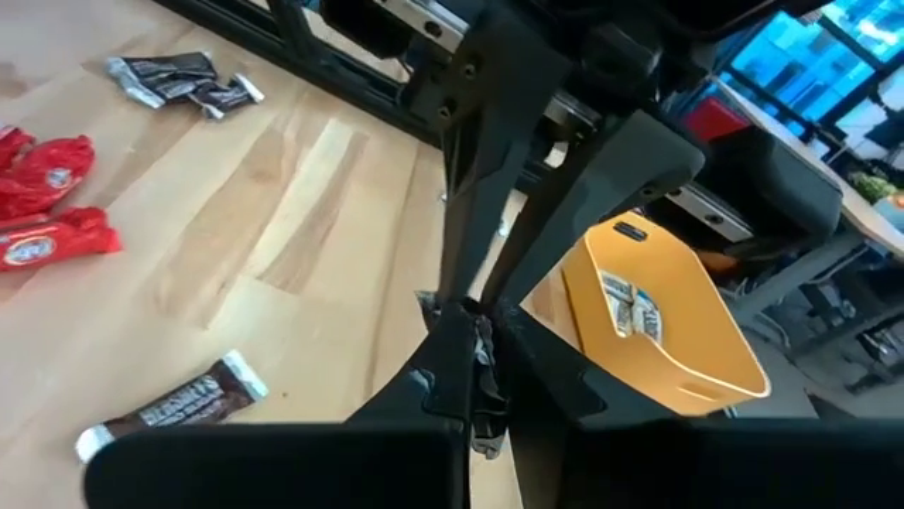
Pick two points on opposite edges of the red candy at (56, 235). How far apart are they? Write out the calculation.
True span ≈ 2.1 cm
Edge pixels: (53, 219), (61, 259)
Apparent span = sqrt((61 - 53)^2 + (259 - 219)^2) = 41 px
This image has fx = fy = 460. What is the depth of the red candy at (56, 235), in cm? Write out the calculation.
Distance = focal length * true span / apparent span = 460 * 2.1 / 41 = 23.6 cm
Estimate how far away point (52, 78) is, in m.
0.33
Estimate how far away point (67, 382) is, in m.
0.21
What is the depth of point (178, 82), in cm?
37.1
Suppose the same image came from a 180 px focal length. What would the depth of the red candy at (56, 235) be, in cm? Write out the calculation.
Distance = focal length * true span / apparent span = 180 * 2.1 / 41 = 9.2 cm
